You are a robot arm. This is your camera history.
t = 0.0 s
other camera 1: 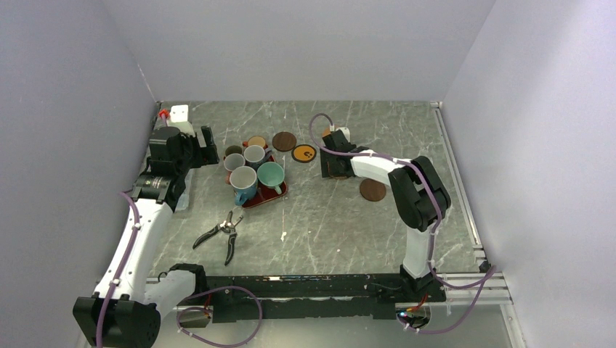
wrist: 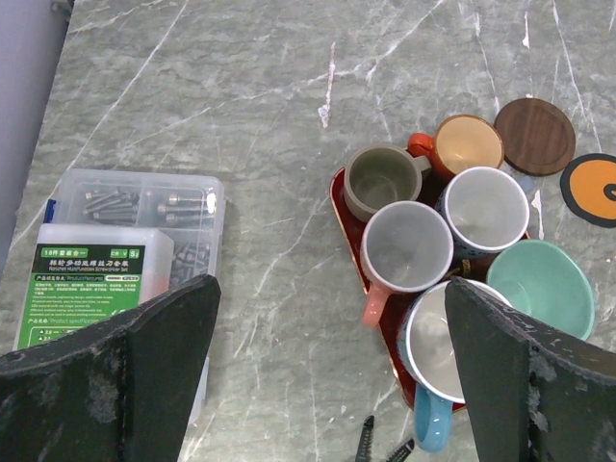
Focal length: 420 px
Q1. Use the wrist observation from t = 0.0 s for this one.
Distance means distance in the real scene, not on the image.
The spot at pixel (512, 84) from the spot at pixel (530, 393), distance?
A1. Somewhere around 45.3 centimetres.

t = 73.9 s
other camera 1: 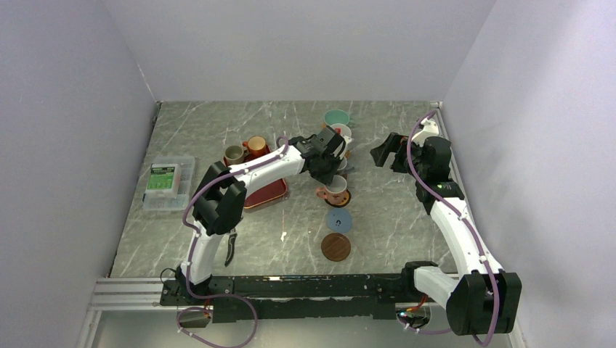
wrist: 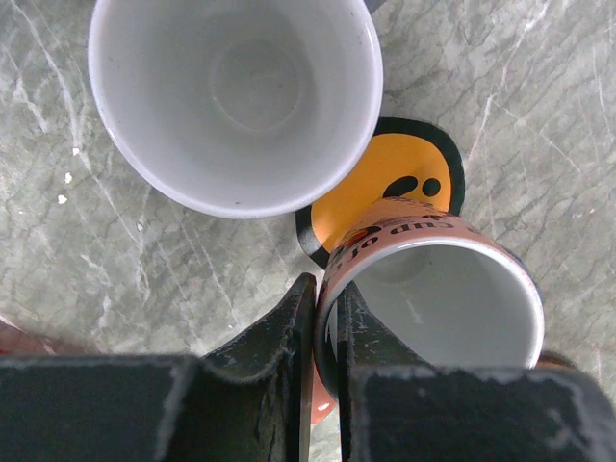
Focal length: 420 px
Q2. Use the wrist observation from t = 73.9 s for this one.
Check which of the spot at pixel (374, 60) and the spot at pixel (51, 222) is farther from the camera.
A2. The spot at pixel (51, 222), I'd say.

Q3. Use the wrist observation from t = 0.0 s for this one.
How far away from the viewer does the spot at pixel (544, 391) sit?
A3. Looks like 7.1 centimetres.

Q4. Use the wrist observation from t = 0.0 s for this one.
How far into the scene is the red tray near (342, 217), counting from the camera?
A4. Looks like 38.2 centimetres.

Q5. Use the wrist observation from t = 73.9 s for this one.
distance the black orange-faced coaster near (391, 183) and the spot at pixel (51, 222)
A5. ~16.3 centimetres

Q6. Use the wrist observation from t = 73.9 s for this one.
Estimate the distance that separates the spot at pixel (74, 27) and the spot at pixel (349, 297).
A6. Approximately 16.2 centimetres.

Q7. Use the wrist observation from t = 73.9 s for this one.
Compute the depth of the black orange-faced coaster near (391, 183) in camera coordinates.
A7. 20.5 centimetres, roughly.

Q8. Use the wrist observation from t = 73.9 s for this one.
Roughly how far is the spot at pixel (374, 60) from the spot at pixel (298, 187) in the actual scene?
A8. Close to 3.8 centimetres.

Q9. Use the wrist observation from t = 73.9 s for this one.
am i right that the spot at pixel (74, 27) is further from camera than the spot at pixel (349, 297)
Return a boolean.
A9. true

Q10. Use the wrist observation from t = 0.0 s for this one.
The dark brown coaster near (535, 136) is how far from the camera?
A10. That's 41.9 centimetres.

